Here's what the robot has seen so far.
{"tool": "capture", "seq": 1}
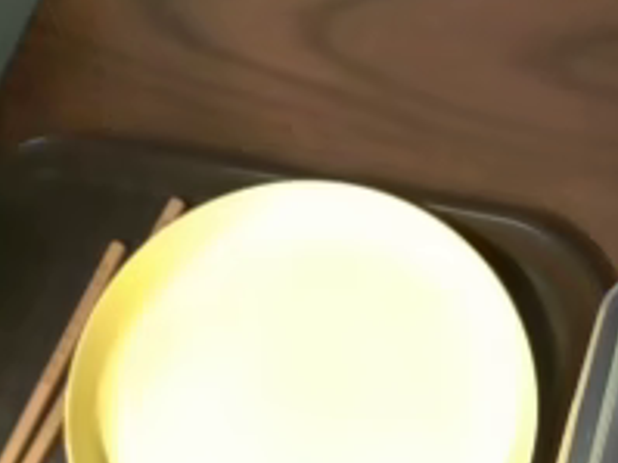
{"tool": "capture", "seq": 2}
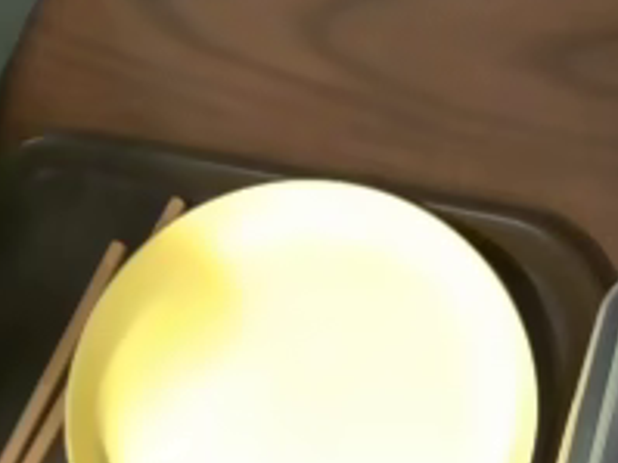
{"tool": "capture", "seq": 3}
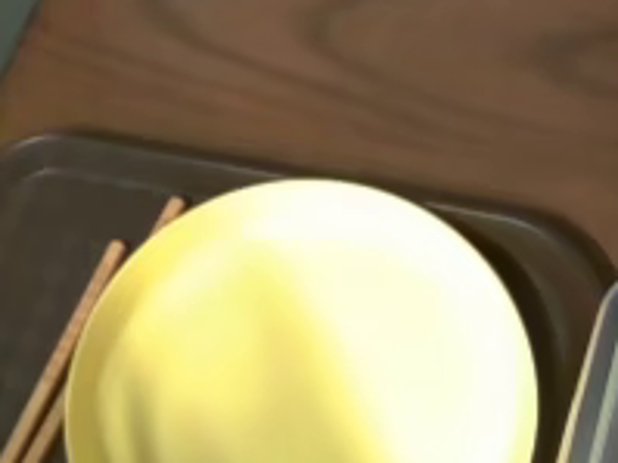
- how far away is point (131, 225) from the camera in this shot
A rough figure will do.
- Somewhere near 464 mm.
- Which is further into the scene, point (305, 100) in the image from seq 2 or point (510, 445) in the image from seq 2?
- Looks like point (305, 100) in the image from seq 2.
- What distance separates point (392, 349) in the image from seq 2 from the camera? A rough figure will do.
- Its depth is about 415 mm.
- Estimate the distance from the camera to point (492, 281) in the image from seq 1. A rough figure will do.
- It's roughly 403 mm from the lens.
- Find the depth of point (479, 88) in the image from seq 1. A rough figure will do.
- Approximately 465 mm.
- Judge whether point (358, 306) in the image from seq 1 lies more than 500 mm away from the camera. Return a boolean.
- false
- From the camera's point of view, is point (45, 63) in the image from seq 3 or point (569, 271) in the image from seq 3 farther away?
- The more distant is point (45, 63) in the image from seq 3.
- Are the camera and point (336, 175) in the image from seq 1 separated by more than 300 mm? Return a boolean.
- true
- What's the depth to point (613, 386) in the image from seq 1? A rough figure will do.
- Close to 379 mm.
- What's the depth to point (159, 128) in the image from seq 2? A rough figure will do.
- That's 487 mm.
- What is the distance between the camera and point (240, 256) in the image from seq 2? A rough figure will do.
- Roughly 439 mm.
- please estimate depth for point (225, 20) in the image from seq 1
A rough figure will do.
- About 509 mm from the camera.
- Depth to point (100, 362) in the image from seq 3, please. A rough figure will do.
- Point (100, 362) in the image from seq 3 sits about 425 mm away.
